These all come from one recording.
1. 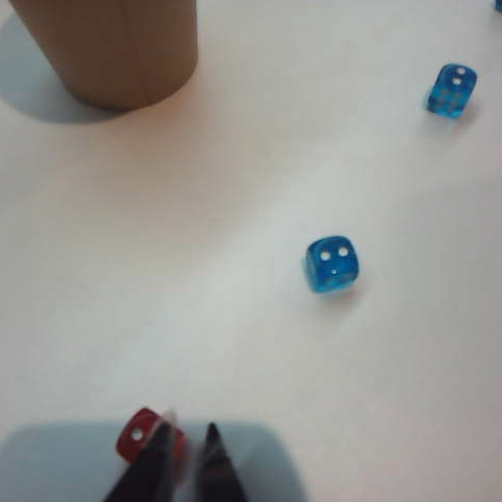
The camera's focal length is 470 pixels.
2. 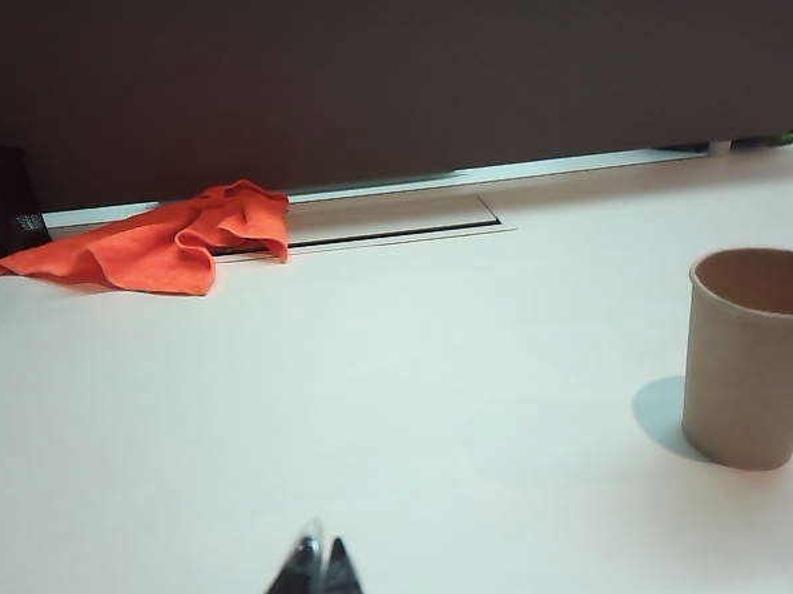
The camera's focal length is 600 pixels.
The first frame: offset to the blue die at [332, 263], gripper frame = Right 3.5 cm, then up 1.7 cm, then forward 4.2 cm.
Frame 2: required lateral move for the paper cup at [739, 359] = Right.
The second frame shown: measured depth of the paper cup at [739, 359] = 27.4 cm.
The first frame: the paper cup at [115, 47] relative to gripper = Left 2.6 cm, then up 6.4 cm, then forward 8.6 cm.
